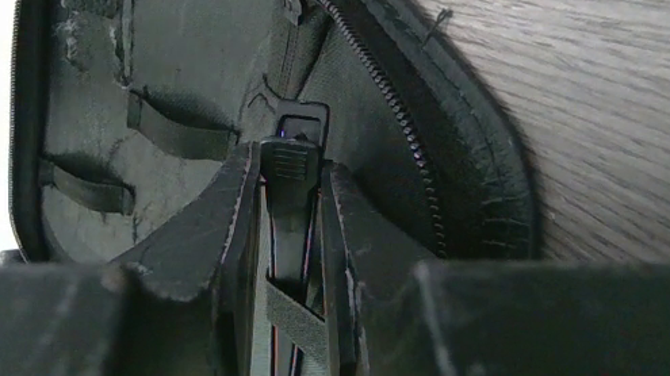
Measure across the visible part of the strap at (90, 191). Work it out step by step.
Actual size ≈ 3.9 cm
Edge pixels: (40, 176), (133, 205)
Apparent size = sqrt((133 - 40)^2 + (205 - 176)^2) = 97 px
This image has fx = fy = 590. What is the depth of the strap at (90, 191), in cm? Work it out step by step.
Distance from the camera = focal length * actual size / apparent size = 590 * 3.9 / 97 = 23.7 cm
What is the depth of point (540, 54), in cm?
9.7
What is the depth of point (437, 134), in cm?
11.2
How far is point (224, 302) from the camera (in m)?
0.088
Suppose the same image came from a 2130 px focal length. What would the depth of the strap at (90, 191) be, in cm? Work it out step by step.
Distance from the camera = focal length * actual size / apparent size = 2130 * 3.9 / 97 = 85.6 cm
